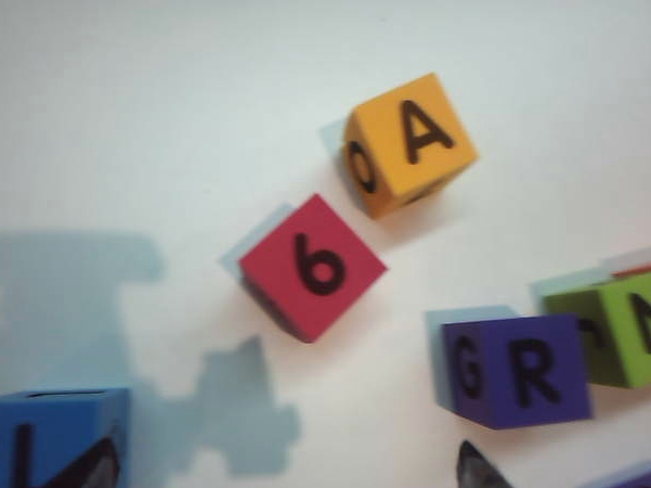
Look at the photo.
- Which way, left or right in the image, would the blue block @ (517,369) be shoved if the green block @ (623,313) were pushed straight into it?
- left
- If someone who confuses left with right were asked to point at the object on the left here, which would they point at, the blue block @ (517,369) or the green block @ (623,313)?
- the green block
